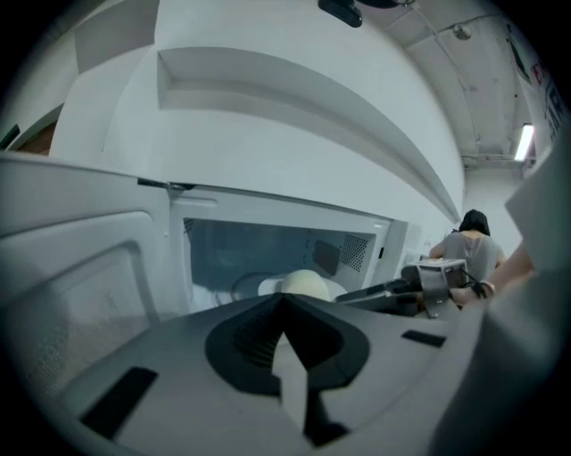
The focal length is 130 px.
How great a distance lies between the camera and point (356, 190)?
23.31 inches

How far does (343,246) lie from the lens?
28.2cm

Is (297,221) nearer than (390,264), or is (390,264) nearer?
(297,221)

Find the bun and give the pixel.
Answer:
(306, 285)

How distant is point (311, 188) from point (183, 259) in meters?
0.486

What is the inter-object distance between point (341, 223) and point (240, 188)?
0.430 ft

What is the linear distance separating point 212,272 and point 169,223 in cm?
25.1

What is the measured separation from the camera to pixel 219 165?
391 millimetres

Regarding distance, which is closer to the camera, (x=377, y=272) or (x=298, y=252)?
(x=377, y=272)

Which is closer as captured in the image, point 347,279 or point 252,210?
point 252,210

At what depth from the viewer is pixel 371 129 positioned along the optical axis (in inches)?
20.63

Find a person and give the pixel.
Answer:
(468, 246)

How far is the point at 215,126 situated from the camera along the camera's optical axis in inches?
14.06

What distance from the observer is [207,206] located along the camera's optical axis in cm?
11.4

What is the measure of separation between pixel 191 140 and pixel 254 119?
0.227 meters

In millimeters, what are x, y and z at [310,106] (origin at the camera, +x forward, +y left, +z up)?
(443, -100, 510)

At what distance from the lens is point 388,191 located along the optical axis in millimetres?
685

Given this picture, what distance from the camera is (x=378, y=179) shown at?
636mm

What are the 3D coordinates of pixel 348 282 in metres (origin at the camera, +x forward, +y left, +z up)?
(0.257, -0.131, -0.115)
